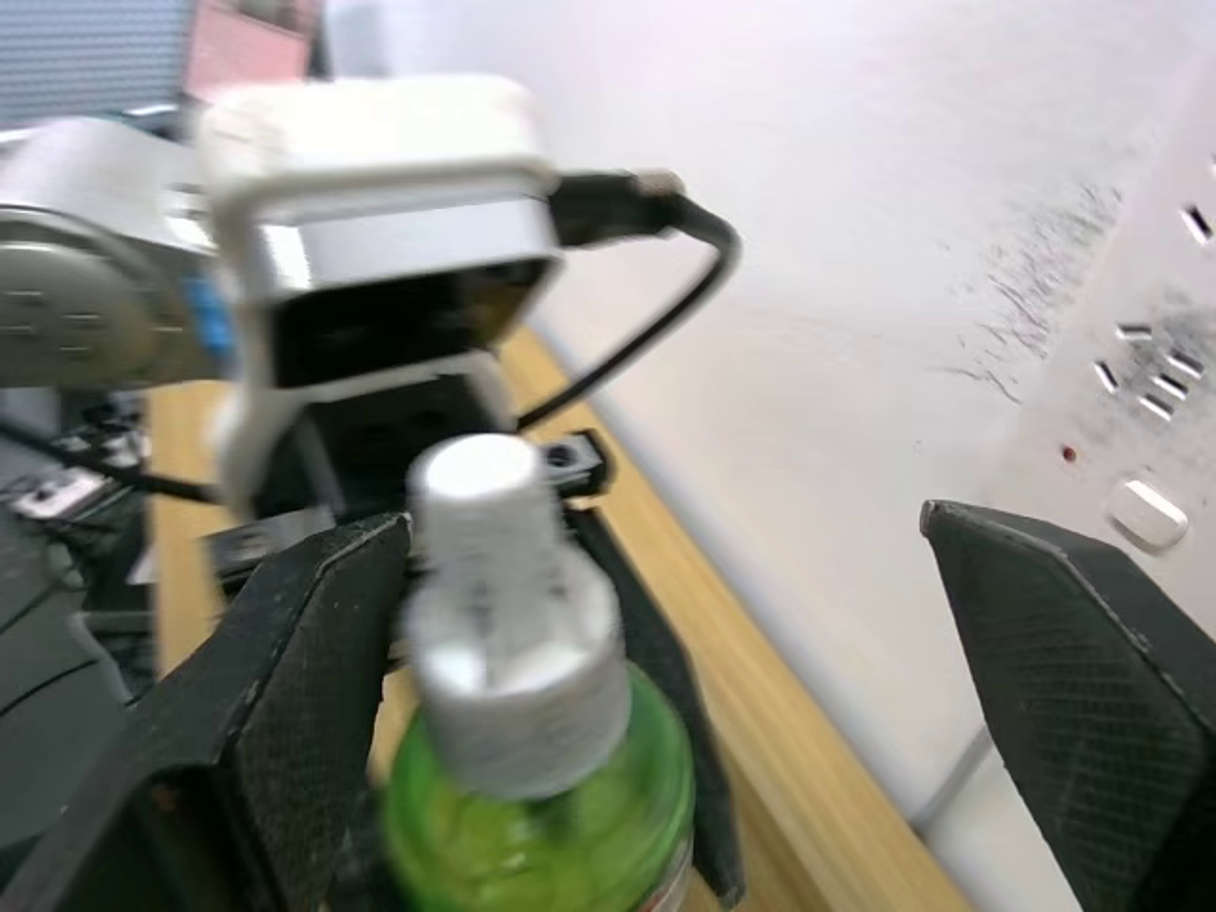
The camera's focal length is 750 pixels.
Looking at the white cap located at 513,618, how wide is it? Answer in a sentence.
The width across the white cap located at 513,618 works out to 2.6 centimeters.
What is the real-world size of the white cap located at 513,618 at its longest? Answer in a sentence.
The longest measurement of the white cap located at 513,618 is around 4.6 centimeters.
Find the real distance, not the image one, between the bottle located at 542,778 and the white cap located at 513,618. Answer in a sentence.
As the crow flies, the bottle located at 542,778 to the white cap located at 513,618 is 2.2 centimeters.
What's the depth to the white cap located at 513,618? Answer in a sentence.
The distance from the camera to the white cap located at 513,618 is 9.0 centimeters.
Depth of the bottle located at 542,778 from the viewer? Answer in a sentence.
In camera coordinates, the bottle located at 542,778 has a depth of 9.4 centimeters.
